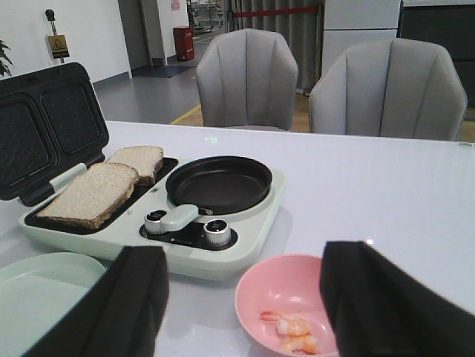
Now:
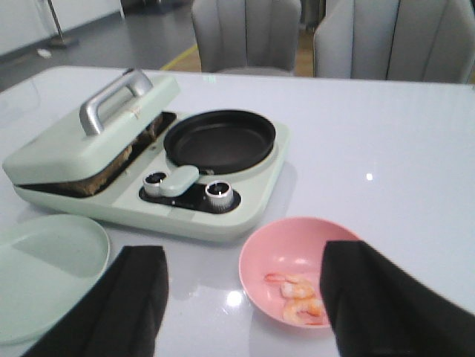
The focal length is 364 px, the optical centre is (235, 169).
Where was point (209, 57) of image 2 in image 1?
[212, 116]
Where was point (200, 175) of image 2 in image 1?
[199, 215]
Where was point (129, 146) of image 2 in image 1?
[132, 185]
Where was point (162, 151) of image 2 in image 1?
[163, 192]
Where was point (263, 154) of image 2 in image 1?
[260, 196]
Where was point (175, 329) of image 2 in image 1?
out of view
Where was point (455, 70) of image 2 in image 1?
[444, 129]
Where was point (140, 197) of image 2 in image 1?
[140, 234]
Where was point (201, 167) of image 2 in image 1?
[200, 207]
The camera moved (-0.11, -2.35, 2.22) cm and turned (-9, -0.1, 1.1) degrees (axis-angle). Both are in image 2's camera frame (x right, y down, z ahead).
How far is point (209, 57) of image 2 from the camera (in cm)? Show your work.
Same point in image 1: (212, 116)
Lens distortion: small
Without the rotation = (212, 116) rotated by (9, 0.1, -1.1) degrees = (210, 56)
Shift in x = 210 - 209 = 1 px, too small to triangulate
Depth by eye ≈ 172.0 cm
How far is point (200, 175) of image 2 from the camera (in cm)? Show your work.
Same point in image 1: (199, 215)
Lens distortion: small
Without the rotation = (199, 215) rotated by (9, 0.1, -1.1) degrees = (200, 158)
Shift in y = 158 - 175 = -17 px
Pixels from centre = 158 - 169 = -11 px
Depth = (focal length · move down - pixels from centre · move ahead) / shift = (364 · (-2.35) - (-11) · 2.22) / (-17) = (-855.4 - (-24.42)) / (-17) = -830.98 / (-17) = 48.9 cm
